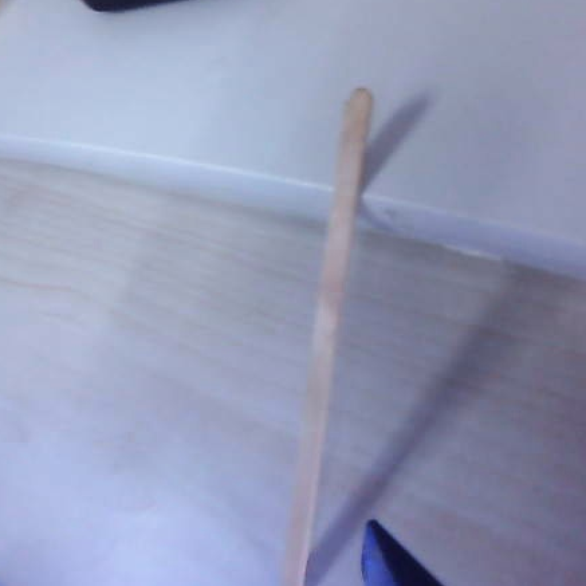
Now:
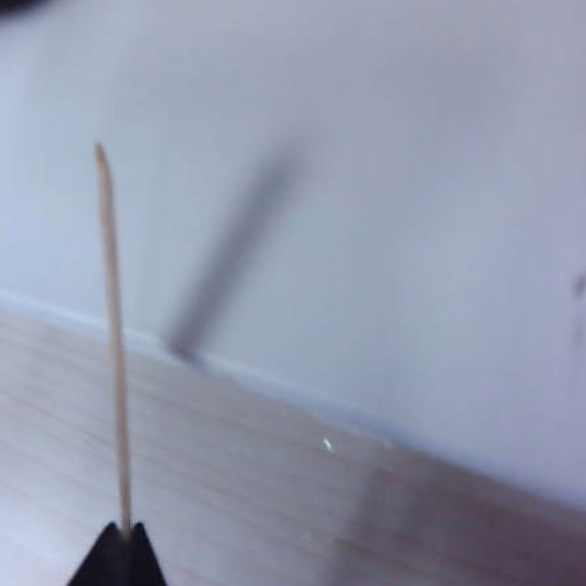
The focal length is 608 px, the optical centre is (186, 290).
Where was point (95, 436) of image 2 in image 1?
[257, 310]
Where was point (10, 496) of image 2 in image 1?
[185, 354]
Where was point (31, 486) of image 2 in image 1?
[203, 346]
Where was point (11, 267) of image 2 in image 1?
[228, 153]
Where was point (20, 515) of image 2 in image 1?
[194, 367]
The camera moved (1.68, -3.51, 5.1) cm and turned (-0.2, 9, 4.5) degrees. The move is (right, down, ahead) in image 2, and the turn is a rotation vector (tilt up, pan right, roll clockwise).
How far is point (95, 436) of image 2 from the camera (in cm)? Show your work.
In image 1: (257, 310)
Lens distortion: small
With the camera's turn undone = (257, 310) rotated by (0.2, -9, -4.5) degrees = (163, 306)
Shift in y = 306 - 436 = -130 px
Pixels from centre = 306 - 290 = 16 px
Depth = (focal length * move down - pixels from centre * move ahead) / shift = (608 * (-3.51) - 16 * 5.1) / (-130) = (-2134.08 - 81.6) / (-130) = -2215.68 / (-130) = 17.0 cm
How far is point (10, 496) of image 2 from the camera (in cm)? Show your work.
In image 1: (185, 354)
Lens distortion: small
With the camera's turn undone = (185, 354) rotated by (0.2, -9, -4.5) degrees = (94, 356)
Shift in y = 356 - 496 = -140 px
Pixels from centre = 356 - 290 = 66 px
Depth = (focal length * move down - pixels from centre * move ahead) / shift = (608 * (-3.51) - 66 * 5.1) / (-140) = (-2134.08 - 336.6) / (-140) = -2470.68 / (-140) = 17.6 cm
